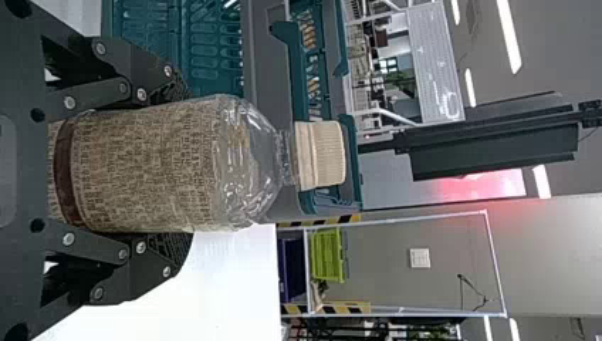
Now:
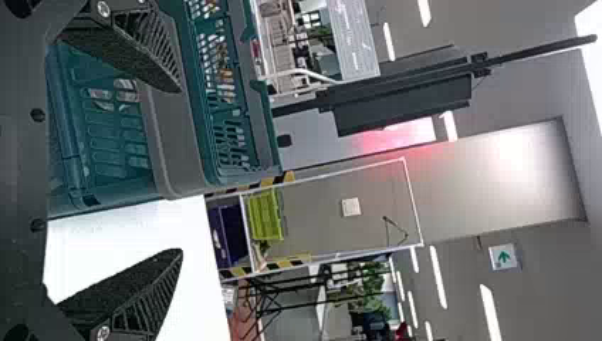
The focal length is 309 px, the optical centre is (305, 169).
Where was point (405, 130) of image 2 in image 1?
[488, 180]
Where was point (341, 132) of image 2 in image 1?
[417, 176]
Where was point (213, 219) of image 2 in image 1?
[279, 251]
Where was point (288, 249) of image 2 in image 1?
[347, 294]
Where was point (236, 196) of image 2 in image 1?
[300, 230]
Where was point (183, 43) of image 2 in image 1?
[294, 67]
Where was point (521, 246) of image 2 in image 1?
out of view
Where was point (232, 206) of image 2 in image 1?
[295, 240]
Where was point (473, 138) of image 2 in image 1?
[571, 197]
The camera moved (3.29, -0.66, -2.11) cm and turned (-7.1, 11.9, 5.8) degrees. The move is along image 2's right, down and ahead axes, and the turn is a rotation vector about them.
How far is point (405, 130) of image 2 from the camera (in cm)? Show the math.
Same point in image 1: (488, 180)
Lens distortion: small
With the camera's turn undone = (488, 180) rotated by (7.1, -11.9, -5.8) degrees = (409, 128)
Parallax in x = 409 − 405 = 4 px, too small to triangulate
Depth by eye ≈ 224.8 cm
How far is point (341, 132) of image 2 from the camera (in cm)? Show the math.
Same point in image 1: (417, 176)
Lens distortion: small
With the camera's turn undone = (417, 176) rotated by (7.1, -11.9, -5.8) degrees = (347, 130)
Parallax in x = 347 − 341 = 6 px, too small to triangulate
Depth by eye ≈ 167.9 cm
